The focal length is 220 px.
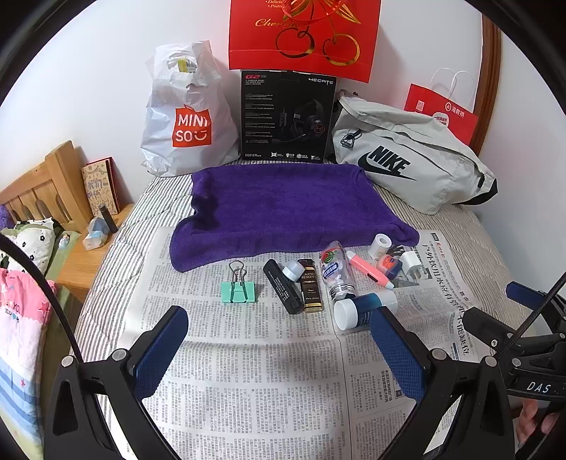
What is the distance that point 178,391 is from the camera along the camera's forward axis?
0.567 ft

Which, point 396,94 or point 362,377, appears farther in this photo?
point 396,94

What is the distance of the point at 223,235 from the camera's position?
0.288 metres

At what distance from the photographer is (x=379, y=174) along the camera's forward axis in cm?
44.1

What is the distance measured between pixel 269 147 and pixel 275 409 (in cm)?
51.7

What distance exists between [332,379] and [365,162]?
445 millimetres

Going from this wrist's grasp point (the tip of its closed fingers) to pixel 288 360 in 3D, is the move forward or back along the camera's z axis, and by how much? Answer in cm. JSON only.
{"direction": "forward", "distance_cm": 7.4}

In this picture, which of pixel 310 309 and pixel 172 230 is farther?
pixel 172 230

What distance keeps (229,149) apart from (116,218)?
20.25 inches

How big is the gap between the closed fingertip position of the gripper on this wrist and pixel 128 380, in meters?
0.096

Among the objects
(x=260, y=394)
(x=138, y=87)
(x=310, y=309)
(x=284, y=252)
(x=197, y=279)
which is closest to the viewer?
(x=260, y=394)

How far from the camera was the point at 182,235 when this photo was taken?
0.282m

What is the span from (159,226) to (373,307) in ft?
1.192

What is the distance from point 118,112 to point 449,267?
0.942 m

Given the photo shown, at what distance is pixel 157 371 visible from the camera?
68 millimetres

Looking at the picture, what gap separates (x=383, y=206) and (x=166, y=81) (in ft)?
1.531

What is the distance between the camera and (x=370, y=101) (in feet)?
1.519

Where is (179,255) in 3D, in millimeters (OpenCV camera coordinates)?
(-139, 14, 278)

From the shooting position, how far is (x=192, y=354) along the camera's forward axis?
201 millimetres

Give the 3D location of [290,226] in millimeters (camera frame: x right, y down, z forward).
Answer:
(18, -30, 353)

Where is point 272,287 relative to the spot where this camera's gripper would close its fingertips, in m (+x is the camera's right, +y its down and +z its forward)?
(-0.009, 0.021, 0.150)

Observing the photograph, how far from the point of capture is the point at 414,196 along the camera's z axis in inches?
15.94

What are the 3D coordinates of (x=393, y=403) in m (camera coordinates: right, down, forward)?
(0.128, 0.177, 0.169)

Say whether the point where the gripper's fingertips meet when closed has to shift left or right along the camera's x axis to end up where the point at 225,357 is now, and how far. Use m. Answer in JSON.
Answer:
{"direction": "left", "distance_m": 0.057}

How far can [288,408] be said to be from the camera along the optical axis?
17.2 centimetres

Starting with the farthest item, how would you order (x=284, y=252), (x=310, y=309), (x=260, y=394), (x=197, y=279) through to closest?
(x=284, y=252), (x=197, y=279), (x=310, y=309), (x=260, y=394)

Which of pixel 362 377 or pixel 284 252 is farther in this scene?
pixel 284 252
